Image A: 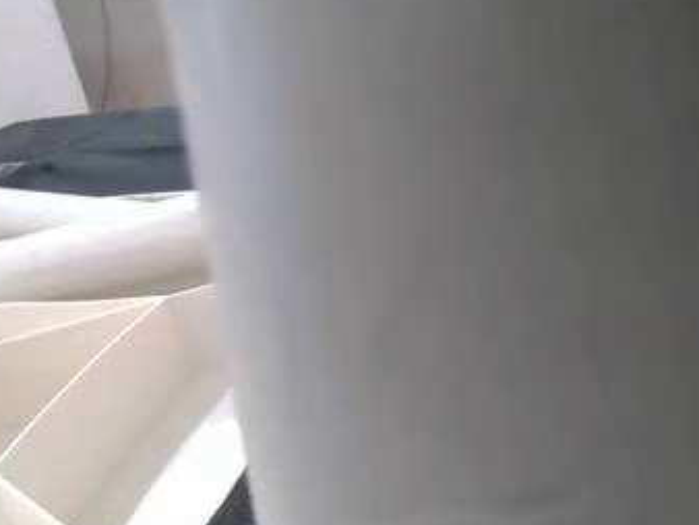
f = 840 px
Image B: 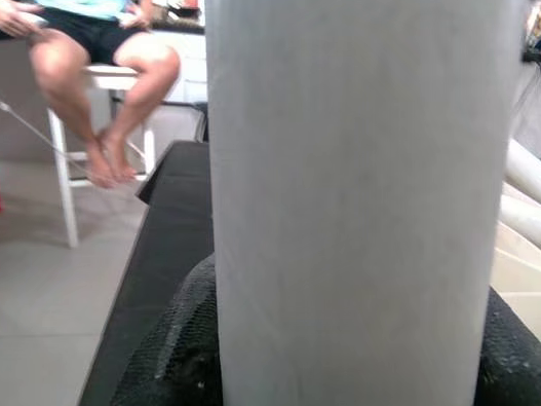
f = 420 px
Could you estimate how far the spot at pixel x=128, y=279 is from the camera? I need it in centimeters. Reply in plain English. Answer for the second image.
In camera coordinates, the spot at pixel x=128, y=279 has a depth of 34.6 cm.
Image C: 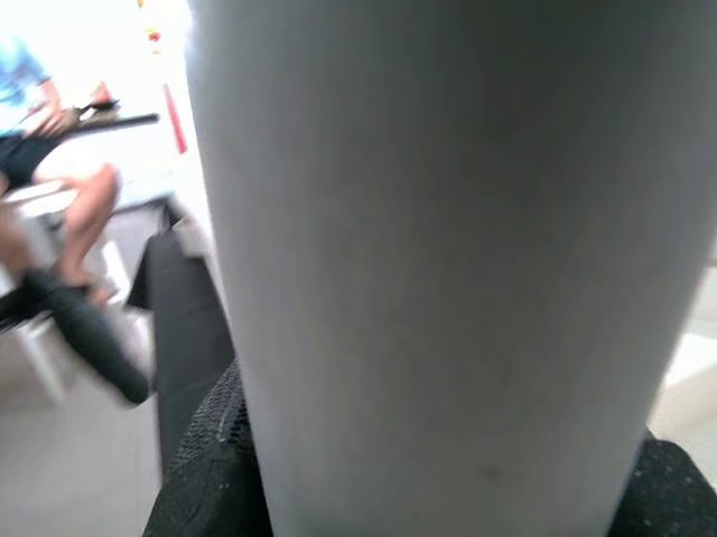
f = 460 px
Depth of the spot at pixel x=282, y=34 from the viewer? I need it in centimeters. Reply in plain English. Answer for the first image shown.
Along the camera's viewing axis, the spot at pixel x=282, y=34 is 5.1 cm out.
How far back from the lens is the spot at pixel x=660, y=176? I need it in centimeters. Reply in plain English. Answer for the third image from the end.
The depth of the spot at pixel x=660, y=176 is 4.6 cm.
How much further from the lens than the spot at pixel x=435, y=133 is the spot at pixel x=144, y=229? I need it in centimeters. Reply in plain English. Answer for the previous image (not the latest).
Relative to the camera, the spot at pixel x=144, y=229 is deeper than the spot at pixel x=435, y=133 by 36.7 cm.
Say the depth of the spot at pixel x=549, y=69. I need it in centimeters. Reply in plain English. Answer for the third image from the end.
The range from the camera to the spot at pixel x=549, y=69 is 4.6 cm.
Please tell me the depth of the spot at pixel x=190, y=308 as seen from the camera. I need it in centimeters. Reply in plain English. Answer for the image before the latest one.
The distance from the camera to the spot at pixel x=190, y=308 is 6.6 cm.
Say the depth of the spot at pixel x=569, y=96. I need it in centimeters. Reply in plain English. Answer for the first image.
The z-distance from the camera to the spot at pixel x=569, y=96 is 4.6 cm.
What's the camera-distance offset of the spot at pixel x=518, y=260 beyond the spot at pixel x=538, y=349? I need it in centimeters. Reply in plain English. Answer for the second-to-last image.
Taking the spot at pixel x=538, y=349 as the reference, the spot at pixel x=518, y=260 is farther away by 22.6 cm.
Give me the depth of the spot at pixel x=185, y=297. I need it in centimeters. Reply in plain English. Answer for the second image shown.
Judging by eye, the spot at pixel x=185, y=297 is 6.9 cm from the camera.
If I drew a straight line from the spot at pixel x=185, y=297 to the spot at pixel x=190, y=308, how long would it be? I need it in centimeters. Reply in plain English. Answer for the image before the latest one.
The spot at pixel x=185, y=297 and the spot at pixel x=190, y=308 sit about 0.4 cm from each other.
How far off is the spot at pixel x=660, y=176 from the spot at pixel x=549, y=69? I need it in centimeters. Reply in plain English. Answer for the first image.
A string stretched from the spot at pixel x=549, y=69 to the spot at pixel x=660, y=176 would measure 0.9 cm.
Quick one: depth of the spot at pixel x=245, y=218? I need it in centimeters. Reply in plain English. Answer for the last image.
From the lens, the spot at pixel x=245, y=218 is about 5.6 cm away.
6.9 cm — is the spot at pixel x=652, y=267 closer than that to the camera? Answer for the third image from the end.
yes
